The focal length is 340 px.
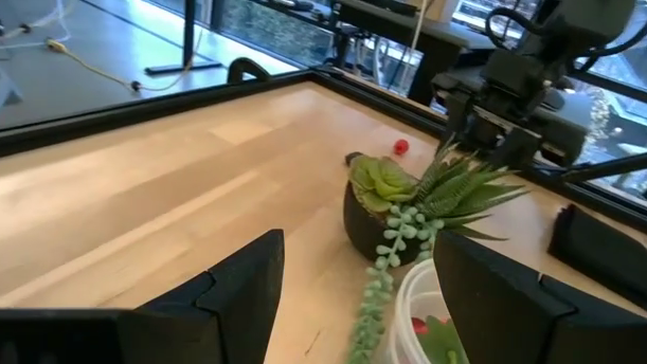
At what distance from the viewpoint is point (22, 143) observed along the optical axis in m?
0.317

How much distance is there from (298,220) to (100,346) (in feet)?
1.021

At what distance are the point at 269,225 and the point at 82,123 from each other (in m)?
0.231

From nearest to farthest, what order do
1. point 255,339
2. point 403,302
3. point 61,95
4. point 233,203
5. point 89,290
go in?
point 255,339 < point 403,302 < point 89,290 < point 233,203 < point 61,95

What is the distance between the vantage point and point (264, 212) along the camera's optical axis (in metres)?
0.343

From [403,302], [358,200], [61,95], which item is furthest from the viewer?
[61,95]

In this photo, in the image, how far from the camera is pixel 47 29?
291.7 centimetres

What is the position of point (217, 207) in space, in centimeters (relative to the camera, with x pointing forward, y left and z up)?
(33.0, 10.2, -2.5)

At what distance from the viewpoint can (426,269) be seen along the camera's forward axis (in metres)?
0.207

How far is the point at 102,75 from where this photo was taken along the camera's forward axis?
249.7 centimetres

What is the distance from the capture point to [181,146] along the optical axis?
40.0 cm

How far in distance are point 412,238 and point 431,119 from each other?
1.548 ft

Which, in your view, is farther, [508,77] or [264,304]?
[508,77]

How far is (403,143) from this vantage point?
543 mm

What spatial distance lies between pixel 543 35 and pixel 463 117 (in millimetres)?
119

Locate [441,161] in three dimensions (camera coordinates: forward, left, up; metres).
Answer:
(0.303, -0.103, 0.018)

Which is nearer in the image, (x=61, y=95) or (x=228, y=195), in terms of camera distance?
(x=228, y=195)

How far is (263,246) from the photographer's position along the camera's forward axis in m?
0.093

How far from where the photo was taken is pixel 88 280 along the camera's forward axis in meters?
0.232

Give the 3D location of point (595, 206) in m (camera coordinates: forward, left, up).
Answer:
(0.567, -0.454, -0.042)

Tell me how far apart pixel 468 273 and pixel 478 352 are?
1.8cm

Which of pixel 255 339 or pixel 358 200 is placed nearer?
pixel 255 339

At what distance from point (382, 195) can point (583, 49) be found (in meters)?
0.272
